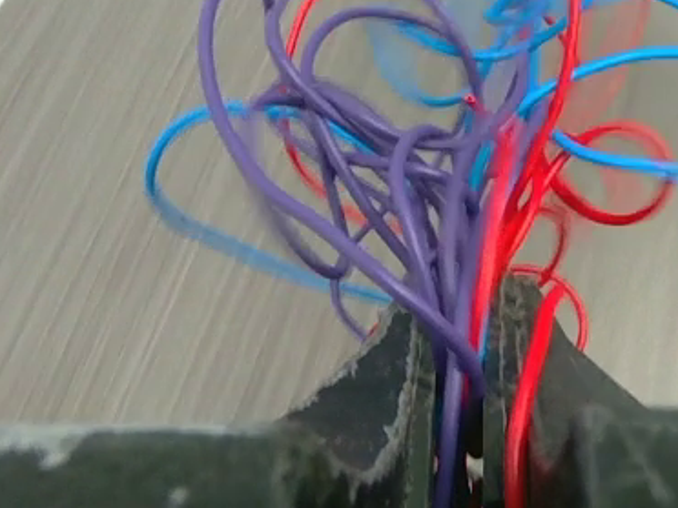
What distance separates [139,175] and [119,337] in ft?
0.32

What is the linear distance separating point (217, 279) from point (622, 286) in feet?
0.70

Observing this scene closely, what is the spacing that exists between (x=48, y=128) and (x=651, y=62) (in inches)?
14.35

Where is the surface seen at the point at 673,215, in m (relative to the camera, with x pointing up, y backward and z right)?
(0.019, -0.388, 0.174)

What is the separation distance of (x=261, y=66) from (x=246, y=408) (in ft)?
0.68

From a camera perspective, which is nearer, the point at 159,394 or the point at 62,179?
the point at 159,394

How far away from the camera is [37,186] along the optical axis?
1.636 feet

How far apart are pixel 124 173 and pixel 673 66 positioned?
0.32m

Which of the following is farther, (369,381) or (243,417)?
(243,417)

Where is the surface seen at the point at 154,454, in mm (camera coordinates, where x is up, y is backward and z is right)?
(-8, -36, -7)

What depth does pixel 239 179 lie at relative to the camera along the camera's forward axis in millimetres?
464

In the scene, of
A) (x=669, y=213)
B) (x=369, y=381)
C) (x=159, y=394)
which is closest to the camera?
(x=369, y=381)

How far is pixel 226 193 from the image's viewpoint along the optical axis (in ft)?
1.52

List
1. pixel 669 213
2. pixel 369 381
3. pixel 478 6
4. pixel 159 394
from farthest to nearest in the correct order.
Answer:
pixel 478 6
pixel 159 394
pixel 669 213
pixel 369 381

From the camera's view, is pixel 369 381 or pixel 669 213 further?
pixel 669 213

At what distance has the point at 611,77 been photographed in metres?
0.43

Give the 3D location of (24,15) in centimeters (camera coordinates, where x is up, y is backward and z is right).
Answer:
(16.0, -55.7, -20.4)

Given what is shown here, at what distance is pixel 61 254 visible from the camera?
1.560 feet

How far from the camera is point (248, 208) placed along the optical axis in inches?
17.96

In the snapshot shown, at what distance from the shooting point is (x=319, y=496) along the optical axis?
4.4cm

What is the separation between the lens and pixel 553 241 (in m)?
0.40

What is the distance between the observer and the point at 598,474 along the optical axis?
0.128 feet

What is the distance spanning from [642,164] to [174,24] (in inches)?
12.15
